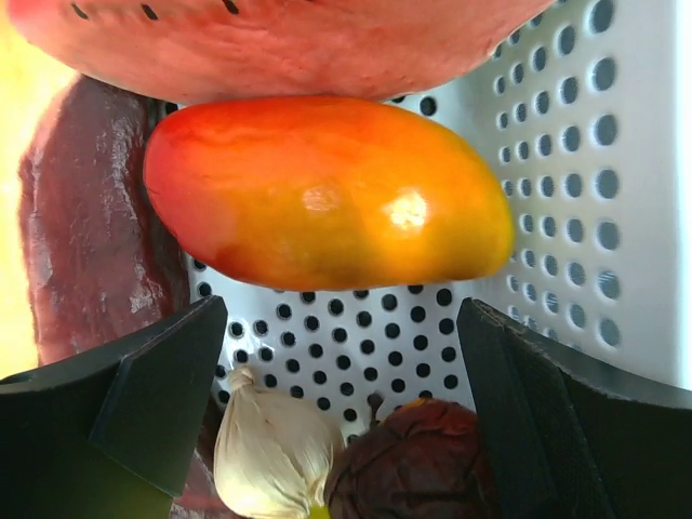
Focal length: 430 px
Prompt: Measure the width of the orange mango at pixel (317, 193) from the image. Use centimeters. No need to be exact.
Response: approx. 6 cm

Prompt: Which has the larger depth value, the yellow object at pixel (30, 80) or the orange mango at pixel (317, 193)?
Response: the yellow object

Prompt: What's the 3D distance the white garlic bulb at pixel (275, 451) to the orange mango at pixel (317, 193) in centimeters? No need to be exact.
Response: approx. 9 cm

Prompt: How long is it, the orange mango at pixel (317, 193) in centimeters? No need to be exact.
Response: approx. 11 cm

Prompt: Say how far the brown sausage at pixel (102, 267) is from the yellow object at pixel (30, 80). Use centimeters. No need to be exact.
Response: approx. 6 cm

